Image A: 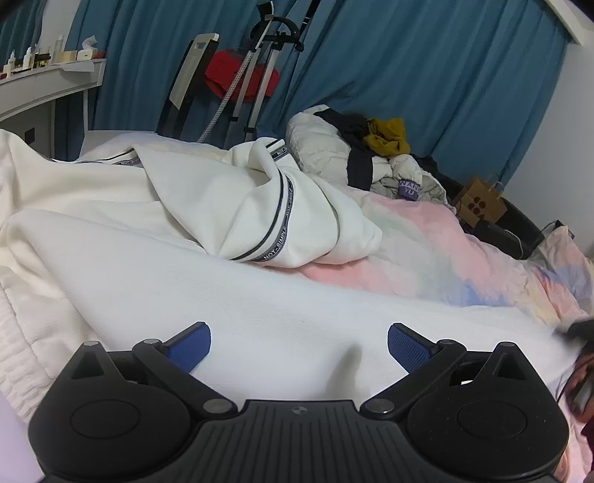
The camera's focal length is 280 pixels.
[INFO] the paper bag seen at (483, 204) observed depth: 156 centimeters.
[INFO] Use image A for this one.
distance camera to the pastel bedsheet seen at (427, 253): 54 centimeters.
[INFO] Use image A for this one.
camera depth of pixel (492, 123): 145 centimeters.
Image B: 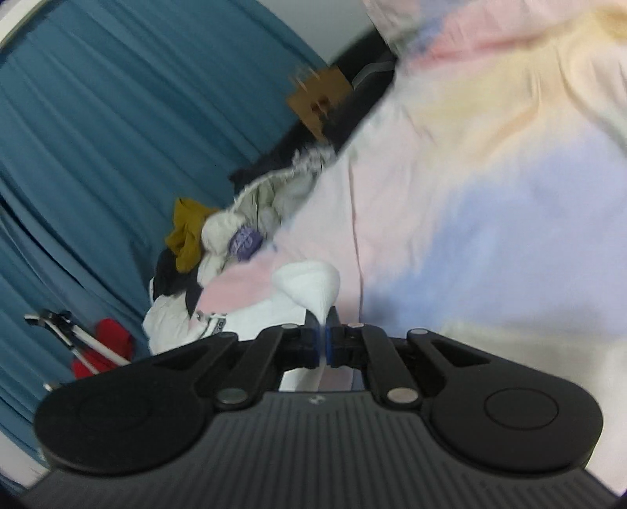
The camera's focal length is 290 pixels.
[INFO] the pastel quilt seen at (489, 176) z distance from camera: 20 centimeters.
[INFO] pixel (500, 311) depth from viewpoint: 14 centimeters.
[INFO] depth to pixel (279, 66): 146 centimeters.
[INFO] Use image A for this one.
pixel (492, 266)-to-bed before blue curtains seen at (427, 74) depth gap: 64 centimeters.
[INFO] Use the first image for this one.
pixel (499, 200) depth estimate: 149 centimeters.
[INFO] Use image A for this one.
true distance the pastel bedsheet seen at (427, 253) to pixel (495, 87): 173 centimeters.
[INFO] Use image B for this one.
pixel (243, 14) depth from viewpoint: 129 centimeters.
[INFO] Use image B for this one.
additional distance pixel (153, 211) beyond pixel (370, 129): 85 centimeters.
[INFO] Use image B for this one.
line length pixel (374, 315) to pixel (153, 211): 137 centimeters.
